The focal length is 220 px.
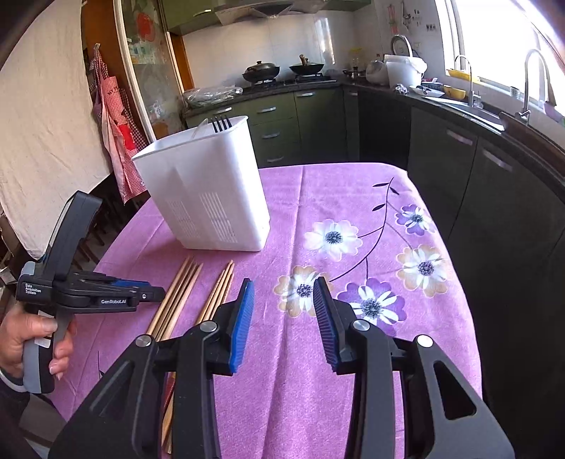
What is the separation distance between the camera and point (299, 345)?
18.0 cm

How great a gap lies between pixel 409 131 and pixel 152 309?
3.674 ft

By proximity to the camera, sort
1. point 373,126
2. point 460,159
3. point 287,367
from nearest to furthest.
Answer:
1. point 287,367
2. point 460,159
3. point 373,126

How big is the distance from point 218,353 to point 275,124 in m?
1.761

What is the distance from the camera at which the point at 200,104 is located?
4.700 ft

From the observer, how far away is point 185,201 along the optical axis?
0.770ft

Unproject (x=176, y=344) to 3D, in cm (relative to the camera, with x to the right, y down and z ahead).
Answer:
(-3.9, 4.2, 6.7)

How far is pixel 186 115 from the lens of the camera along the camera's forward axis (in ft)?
4.684

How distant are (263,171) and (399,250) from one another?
12.67 inches

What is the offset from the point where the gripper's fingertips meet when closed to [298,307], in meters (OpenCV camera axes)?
(0.017, 0.038, 0.081)

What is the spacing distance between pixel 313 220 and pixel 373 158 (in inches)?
49.67

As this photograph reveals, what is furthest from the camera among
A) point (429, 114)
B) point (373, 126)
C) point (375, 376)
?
point (373, 126)

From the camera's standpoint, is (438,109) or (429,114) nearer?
(438,109)

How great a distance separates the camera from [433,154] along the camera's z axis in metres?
0.692

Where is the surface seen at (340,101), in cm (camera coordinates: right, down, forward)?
(47.6, -105.1, 146.6)

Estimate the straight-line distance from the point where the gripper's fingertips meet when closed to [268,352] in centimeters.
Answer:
9.0

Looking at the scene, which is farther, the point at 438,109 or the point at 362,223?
the point at 438,109

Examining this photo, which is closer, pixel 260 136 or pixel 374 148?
pixel 374 148

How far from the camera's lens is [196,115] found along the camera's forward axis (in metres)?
1.438

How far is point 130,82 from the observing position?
739mm

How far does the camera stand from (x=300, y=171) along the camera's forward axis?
16.70 inches

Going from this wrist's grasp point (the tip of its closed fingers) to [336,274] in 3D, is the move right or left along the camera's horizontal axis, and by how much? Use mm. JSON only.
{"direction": "right", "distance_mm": 60}

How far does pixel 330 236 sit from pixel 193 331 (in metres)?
0.228

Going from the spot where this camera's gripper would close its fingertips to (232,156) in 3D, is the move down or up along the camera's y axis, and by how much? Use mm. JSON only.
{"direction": "up", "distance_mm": 107}

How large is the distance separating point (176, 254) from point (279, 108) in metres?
1.554

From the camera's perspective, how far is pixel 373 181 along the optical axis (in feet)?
1.167

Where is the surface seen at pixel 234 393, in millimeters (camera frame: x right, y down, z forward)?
(-41, 143, 152)
